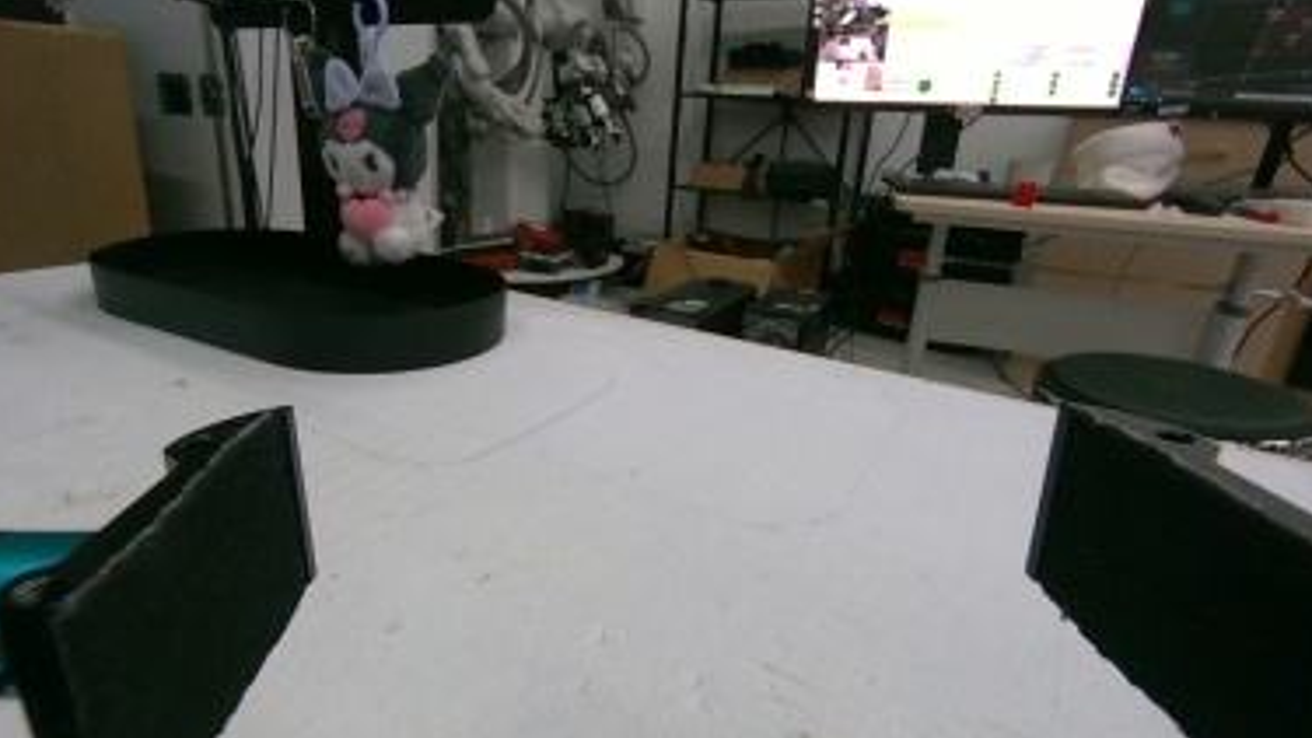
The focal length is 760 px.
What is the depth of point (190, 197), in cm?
207.8
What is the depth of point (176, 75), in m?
1.958
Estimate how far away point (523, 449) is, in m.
0.310
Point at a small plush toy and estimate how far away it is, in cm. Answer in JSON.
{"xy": [379, 103], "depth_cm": 44.6}
